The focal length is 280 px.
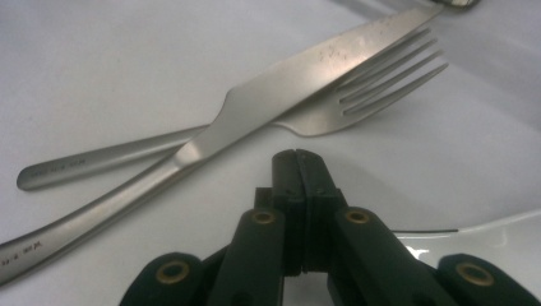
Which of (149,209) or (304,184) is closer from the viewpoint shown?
(304,184)

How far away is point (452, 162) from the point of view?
0.350 ft

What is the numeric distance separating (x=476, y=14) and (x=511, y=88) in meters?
0.040

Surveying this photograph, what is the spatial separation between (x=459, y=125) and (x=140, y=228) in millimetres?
138

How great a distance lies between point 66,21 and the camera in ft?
0.563

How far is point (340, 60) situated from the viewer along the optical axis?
118mm

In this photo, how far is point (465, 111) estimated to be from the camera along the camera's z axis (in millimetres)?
112

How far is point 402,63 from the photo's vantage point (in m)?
0.118

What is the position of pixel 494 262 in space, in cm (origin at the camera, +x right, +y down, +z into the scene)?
(7.6, 3.7, 9.3)

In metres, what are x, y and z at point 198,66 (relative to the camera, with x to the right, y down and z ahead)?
(-0.037, -0.044, 0.142)

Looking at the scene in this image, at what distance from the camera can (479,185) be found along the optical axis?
0.336ft

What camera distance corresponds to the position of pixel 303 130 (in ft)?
0.396

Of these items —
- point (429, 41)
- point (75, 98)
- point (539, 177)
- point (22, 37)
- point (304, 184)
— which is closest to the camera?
point (304, 184)

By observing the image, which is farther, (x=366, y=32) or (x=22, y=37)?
(x=22, y=37)

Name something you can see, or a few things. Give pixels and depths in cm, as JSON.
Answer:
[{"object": "knife", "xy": [268, 96], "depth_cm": 11.9}, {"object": "spoon", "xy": [491, 235], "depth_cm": 9.6}]

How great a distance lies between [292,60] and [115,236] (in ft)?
0.352

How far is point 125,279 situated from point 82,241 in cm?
2.7

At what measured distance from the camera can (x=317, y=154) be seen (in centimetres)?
11.5
